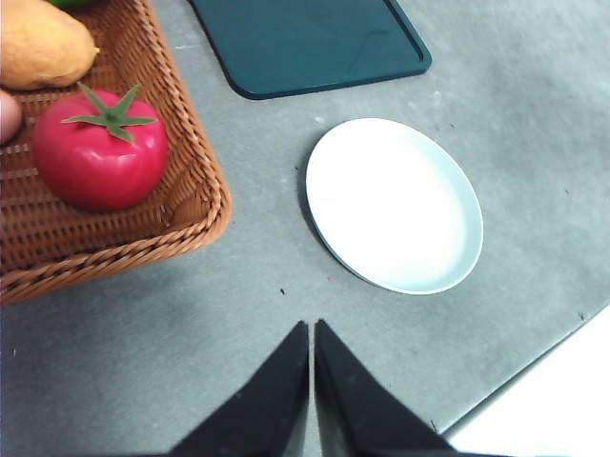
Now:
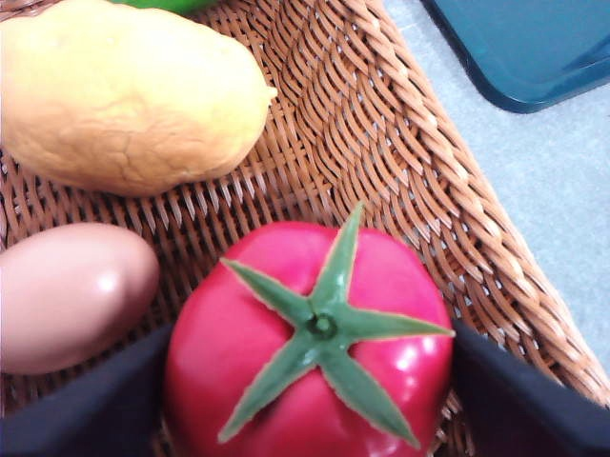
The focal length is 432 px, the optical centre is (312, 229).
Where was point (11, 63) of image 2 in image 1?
out of view
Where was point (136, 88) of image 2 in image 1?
[25, 28]
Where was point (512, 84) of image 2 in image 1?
[245, 83]
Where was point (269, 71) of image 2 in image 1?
[105, 49]
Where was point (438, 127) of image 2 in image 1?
[171, 72]
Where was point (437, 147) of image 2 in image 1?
[168, 79]
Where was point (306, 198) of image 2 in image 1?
hidden
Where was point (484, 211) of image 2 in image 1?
[183, 107]
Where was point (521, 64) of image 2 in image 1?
[253, 75]
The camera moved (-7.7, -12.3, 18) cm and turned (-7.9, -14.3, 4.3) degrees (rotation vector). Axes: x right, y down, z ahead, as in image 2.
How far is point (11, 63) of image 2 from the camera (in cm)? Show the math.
In image 1: out of view, so can't triangulate
Depth by eye ~ 13.3 cm
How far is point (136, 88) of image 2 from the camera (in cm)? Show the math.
In image 1: (25, 28)
Lens distortion: small
Without the rotation = (25, 28) rotated by (7.9, 14.3, -4.3) degrees = (133, 0)
Shift in y = 0 - 88 = -88 px
Pixels from centre = 0 - 229 = -229 px
Depth = (focal length * move down - pixels from centre * move ahead) / shift = (432 * (-12.3) - (-229) * 18) / (-88) = (-5313.6 - (-4122)) / (-88) = -1191.6 / (-88) = 13.5 cm
